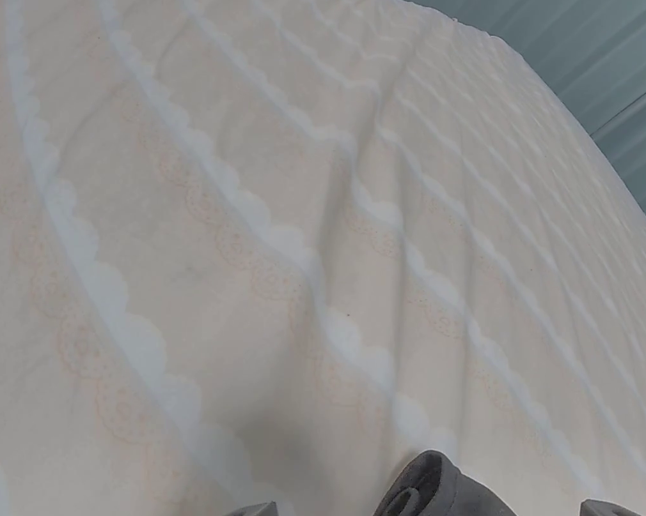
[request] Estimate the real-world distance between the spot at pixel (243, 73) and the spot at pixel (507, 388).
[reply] ~0.298 meters
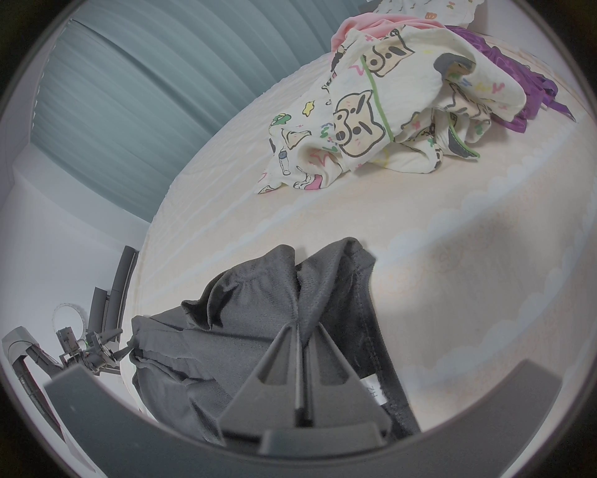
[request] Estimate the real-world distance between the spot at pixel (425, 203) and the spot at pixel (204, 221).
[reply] ~0.324 meters
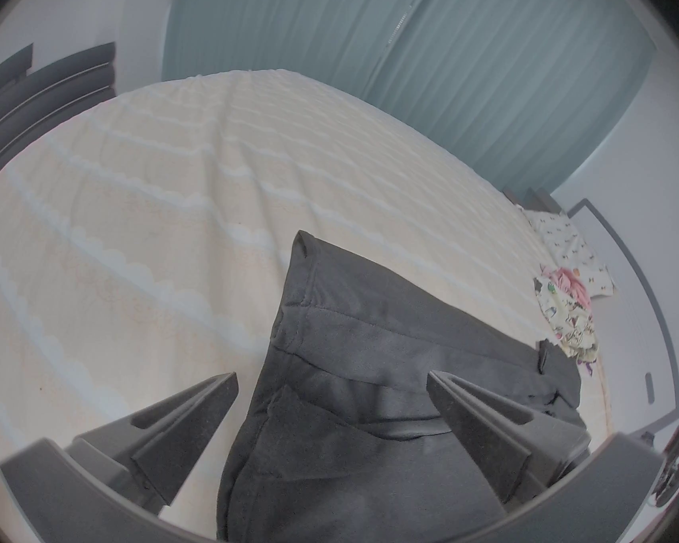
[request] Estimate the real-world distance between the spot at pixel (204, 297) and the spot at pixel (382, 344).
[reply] ~0.130 meters
